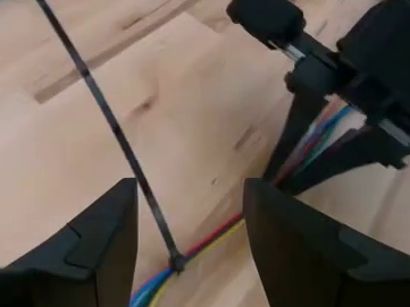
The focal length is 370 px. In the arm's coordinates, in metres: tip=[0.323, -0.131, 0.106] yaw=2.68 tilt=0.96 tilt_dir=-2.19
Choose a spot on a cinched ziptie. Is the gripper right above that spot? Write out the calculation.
Cinched ziptie: pixel (98, 98)
Spot straight below the gripper: (134, 279)
Error right in the image: about -0.031 m
Error up in the image: about 0.125 m
Image right, in the arm's axes = (cos(yaw), sin(yaw)) = (cos(2.68), sin(2.68)) = (-0.895, 0.445)
Image up, in the arm's axes = (-sin(yaw), cos(yaw)) = (-0.445, -0.895)
Move = error right * image right + error up * image up = -0.031 * (-0.895, 0.445) + 0.125 * (-0.445, -0.895) = (-0.028, -0.126) m
New position = tip + move = (0.323, -0.131) + (-0.028, -0.126) = (0.295, -0.257) m
Distance to move = sqrt((-0.028)^2 + (-0.126)^2) = 0.129 m
Lined up (within 0.02 m)? 0.129 >= 0.02, so no
